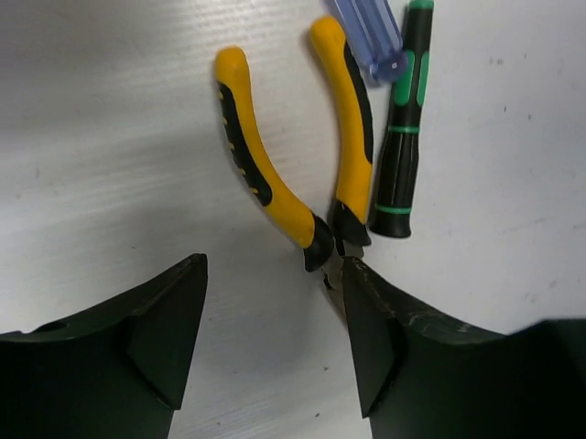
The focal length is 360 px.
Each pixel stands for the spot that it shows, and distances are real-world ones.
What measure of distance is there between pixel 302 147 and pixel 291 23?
48 mm

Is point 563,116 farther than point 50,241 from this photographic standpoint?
Yes

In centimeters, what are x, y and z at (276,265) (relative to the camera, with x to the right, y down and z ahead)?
(-0.5, 2.0, 17.0)

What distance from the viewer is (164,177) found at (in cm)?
14.3

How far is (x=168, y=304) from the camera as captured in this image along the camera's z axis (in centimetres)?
10.3

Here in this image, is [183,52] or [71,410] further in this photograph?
[183,52]

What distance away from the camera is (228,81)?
0.413ft

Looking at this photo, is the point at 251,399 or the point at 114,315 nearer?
the point at 114,315

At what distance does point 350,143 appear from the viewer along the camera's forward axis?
0.483 ft

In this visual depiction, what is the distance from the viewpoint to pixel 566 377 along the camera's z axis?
34 millimetres

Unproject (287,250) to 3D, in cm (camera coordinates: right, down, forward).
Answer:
(0.0, 1.3, 16.9)

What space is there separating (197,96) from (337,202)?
7.2cm

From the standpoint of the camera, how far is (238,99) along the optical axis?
0.128 metres

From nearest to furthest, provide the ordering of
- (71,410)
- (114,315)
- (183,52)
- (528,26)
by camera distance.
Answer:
(71,410), (114,315), (183,52), (528,26)

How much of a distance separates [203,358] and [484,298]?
16.8 cm

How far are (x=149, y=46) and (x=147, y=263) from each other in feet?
0.280

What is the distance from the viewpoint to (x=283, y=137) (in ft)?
0.492

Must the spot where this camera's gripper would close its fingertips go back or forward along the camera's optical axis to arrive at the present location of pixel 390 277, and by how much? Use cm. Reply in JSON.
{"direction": "forward", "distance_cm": 4.2}

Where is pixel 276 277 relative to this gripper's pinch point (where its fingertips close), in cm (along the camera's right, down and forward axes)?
(0.1, 0.9, 2.3)

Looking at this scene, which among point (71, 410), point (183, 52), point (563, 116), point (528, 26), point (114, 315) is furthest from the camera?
point (563, 116)

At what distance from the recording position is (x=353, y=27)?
0.440 feet

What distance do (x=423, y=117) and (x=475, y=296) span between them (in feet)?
0.383

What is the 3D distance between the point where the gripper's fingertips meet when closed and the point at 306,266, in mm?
23

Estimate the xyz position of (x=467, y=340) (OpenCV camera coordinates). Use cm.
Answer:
(3.2, 2.1, 6.3)

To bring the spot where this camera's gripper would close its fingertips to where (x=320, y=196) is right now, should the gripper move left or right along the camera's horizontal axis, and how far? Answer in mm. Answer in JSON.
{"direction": "right", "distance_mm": 21}

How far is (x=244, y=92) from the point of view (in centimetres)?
12.9

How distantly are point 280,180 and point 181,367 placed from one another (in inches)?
3.05
